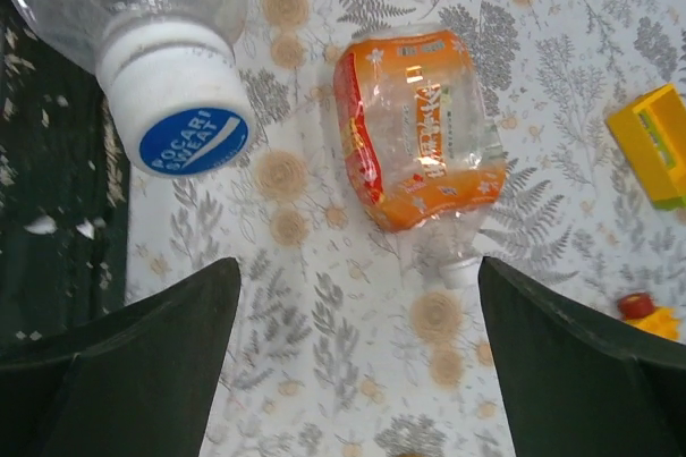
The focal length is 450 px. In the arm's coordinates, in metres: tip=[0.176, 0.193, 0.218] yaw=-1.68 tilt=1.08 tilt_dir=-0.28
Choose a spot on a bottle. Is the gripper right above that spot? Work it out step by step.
Bottle: at (422, 146)
Spot straight below the gripper: (284, 282)
Error right in the image ≈ 0.095 m
Error up in the image ≈ 0.102 m
Image right, in the arm's axes = (cos(yaw), sin(yaw)) = (cos(-1.68), sin(-1.68)) = (-0.109, -0.994)
Image up, in the arm's axes = (-sin(yaw), cos(yaw)) = (0.994, -0.109)
Move = error right × image right + error up × image up = 0.095 × (-0.109, -0.994) + 0.102 × (0.994, -0.109) = (0.091, -0.106) m
New position = tip + move = (0.176, 0.193) + (0.091, -0.106) = (0.267, 0.087) m
Length of the move = √(0.091² + (-0.106)²) = 0.140 m
Lined up (within 0.02 m)? 0.140 ≥ 0.02, so no
